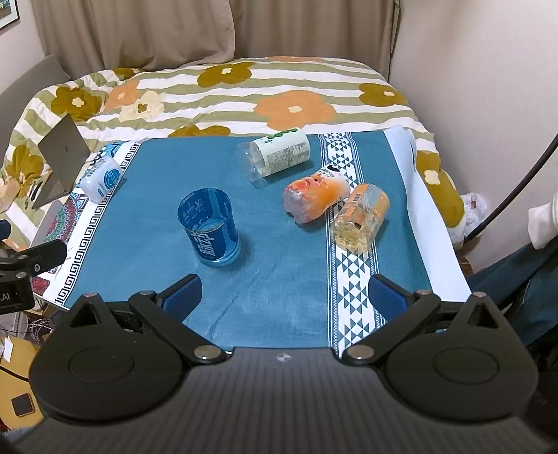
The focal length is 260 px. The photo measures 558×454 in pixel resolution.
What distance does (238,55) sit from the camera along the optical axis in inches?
51.74

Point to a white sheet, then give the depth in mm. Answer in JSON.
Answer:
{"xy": [429, 223], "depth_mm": 305}

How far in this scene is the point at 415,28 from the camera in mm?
884

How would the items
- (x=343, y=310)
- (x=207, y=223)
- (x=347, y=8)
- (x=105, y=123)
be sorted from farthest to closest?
(x=347, y=8), (x=105, y=123), (x=207, y=223), (x=343, y=310)

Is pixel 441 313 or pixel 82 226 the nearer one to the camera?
pixel 441 313

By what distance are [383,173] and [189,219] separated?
331mm

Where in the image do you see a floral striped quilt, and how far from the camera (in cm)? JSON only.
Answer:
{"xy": [244, 91], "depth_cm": 97.6}

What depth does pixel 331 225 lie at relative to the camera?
0.34m

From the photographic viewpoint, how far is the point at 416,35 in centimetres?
89.7

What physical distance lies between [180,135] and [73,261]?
61.2 centimetres

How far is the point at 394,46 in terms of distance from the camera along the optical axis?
1.14m

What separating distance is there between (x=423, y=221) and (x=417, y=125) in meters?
0.61

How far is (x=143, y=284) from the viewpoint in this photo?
31.8 cm

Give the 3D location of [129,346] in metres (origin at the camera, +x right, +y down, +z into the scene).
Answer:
(-0.039, 0.034, 0.052)

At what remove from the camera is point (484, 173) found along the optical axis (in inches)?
26.26

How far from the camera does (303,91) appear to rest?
0.96m

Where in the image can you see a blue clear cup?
(210, 232)

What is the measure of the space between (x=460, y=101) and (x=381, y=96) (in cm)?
33.0

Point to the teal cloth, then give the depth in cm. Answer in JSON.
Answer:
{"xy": [279, 251], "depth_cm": 35.0}

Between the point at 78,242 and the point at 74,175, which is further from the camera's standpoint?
the point at 74,175

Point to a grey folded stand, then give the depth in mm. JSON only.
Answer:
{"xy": [63, 156], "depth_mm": 653}

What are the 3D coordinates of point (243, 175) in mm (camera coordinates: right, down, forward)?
(-66, -66, 438)
